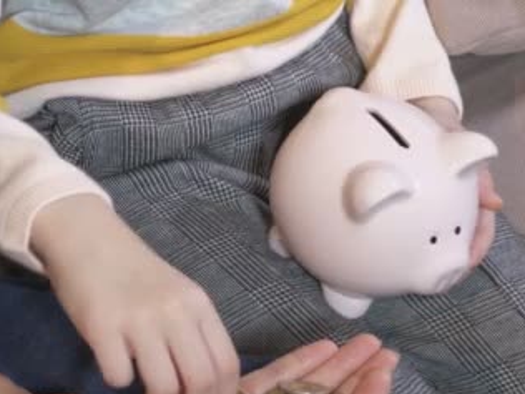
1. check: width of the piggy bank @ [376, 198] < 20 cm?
yes
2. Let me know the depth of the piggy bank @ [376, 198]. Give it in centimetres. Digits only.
98.0
